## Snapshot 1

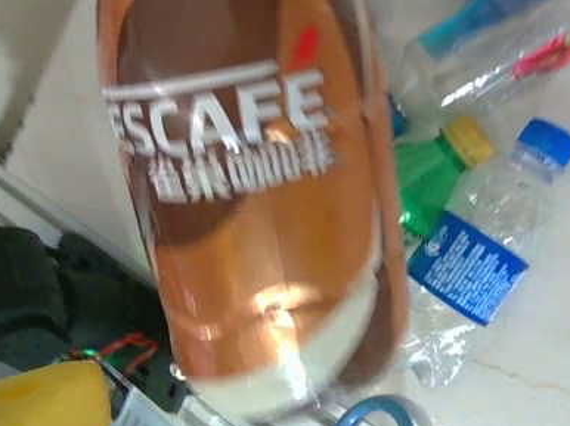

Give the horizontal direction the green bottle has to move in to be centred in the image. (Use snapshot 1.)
left
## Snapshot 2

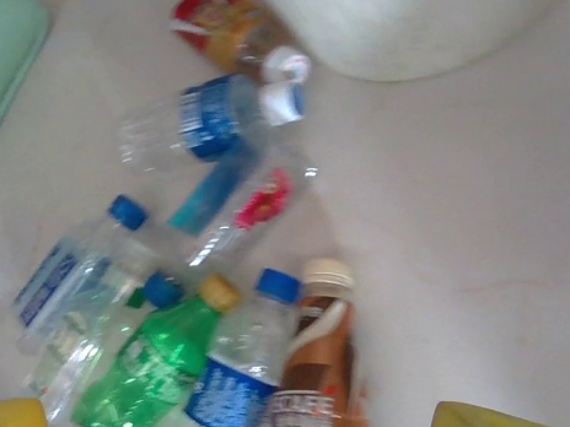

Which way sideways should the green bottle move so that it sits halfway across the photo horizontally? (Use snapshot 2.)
right
